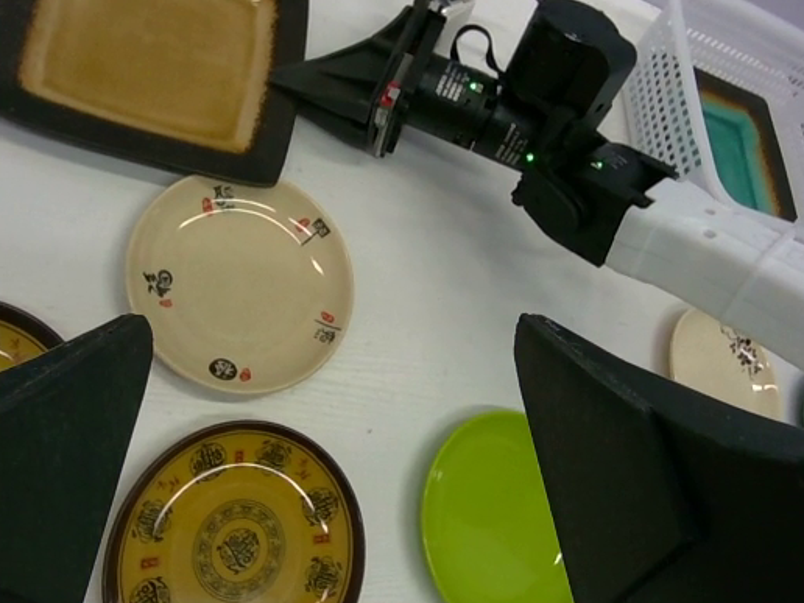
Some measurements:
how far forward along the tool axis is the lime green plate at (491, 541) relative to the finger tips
33 millimeters.

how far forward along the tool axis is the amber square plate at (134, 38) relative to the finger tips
298 millimeters.

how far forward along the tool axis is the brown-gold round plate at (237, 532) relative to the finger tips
19 millimeters.

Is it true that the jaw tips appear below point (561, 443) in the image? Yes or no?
No.

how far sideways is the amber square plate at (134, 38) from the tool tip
Left: 144 millimeters.

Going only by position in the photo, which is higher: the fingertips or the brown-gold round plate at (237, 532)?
The fingertips.

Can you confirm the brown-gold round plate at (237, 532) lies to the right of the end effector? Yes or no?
No.

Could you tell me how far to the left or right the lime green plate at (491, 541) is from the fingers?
Right: 101 millimeters.

